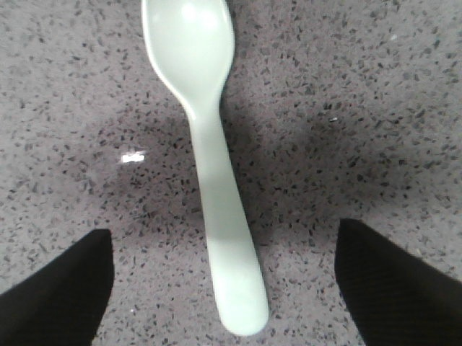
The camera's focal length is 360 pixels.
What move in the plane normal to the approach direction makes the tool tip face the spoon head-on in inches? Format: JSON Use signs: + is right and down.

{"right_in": -0.5, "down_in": -2.6}

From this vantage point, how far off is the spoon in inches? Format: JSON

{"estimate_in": 5.1}

